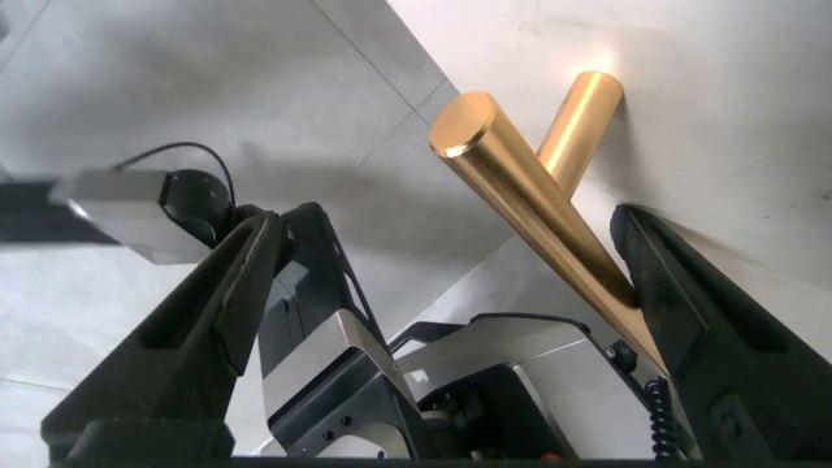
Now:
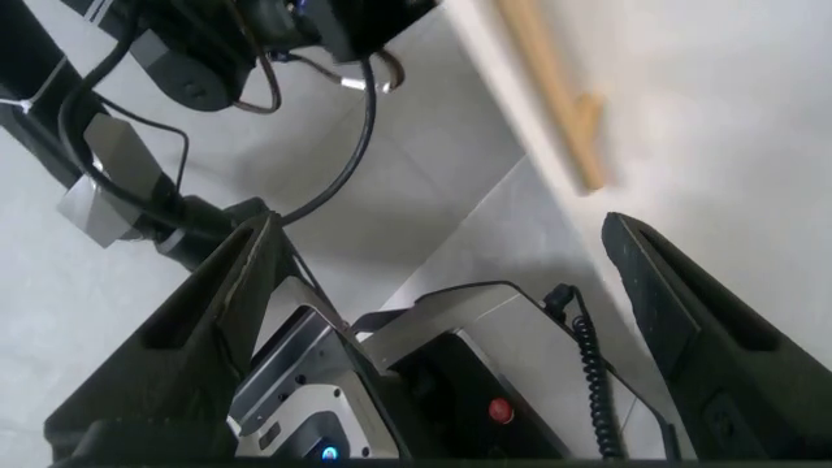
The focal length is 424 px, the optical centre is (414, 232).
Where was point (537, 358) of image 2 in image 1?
[595, 414]
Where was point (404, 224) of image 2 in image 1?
[475, 223]
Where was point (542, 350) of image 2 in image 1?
[603, 406]
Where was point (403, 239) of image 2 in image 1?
[471, 238]
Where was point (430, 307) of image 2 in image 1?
[487, 331]
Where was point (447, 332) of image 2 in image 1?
[503, 364]
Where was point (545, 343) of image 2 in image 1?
[607, 399]
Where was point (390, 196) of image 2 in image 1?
[463, 196]
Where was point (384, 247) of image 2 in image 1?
[450, 243]
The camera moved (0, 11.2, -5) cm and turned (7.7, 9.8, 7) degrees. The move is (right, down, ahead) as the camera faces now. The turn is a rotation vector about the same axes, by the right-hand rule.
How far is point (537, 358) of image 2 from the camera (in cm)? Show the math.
In image 1: (595, 414)
Lens distortion: small
With the camera's turn undone = (595, 414) rotated by (-7.7, -9.8, -7) degrees = (547, 452)
Parallax in y = 452 - 358 = 94 px
Pixels from centre = 452 - 232 = 220 px
Depth = (focal length * move down - pixels from centre * move ahead) / parallax = (424 * 11.2 - 220 * (-5)) / 94 = (4748.8 - (-1100)) / 94 = 5848.8 / 94 = 62.2 cm
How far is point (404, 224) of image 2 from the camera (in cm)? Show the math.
In image 1: (475, 223)
Lens distortion: small
With the camera's turn undone = (475, 223) rotated by (-7.7, -9.8, -7) degrees = (404, 277)
Parallax in y = 277 - 224 = 53 px
Pixels from centre = 277 - 232 = 45 px
Depth = (focal length * move down - pixels from centre * move ahead) / parallax = (424 * 11.2 - 45 * (-5)) / 53 = (4748.8 - (-225)) / 53 = 4973.8 / 53 = 93.8 cm
